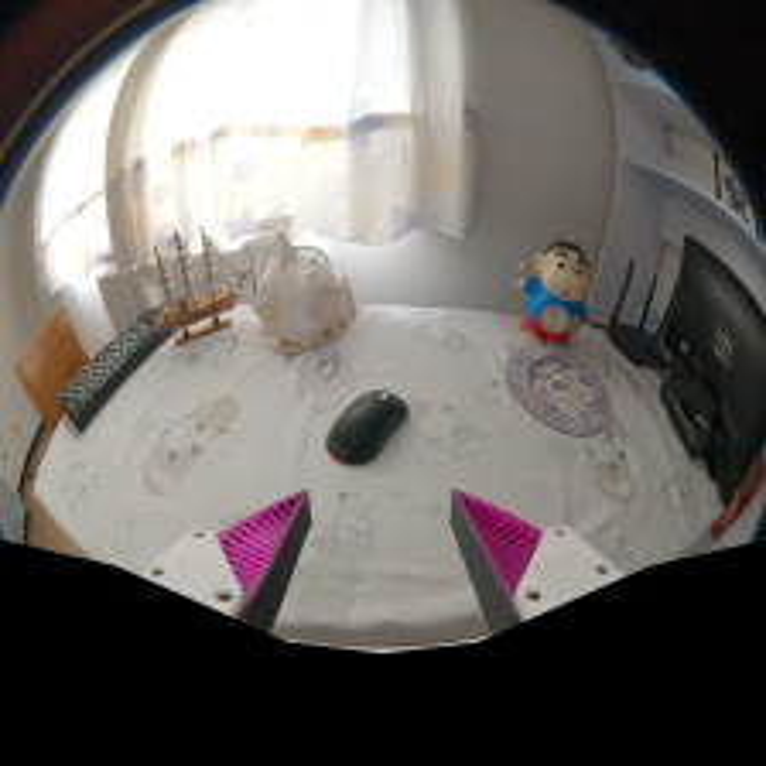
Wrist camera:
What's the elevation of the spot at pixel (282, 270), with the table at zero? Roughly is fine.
13cm

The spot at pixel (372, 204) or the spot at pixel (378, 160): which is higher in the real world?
the spot at pixel (378, 160)

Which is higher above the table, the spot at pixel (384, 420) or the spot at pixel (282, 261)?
the spot at pixel (282, 261)

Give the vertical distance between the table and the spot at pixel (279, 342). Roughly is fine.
2cm

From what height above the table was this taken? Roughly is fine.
31cm

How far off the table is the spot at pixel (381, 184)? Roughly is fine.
26cm

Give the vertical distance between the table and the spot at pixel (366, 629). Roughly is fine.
0cm

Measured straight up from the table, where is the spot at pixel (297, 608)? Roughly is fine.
0cm

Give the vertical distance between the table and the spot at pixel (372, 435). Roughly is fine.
2cm

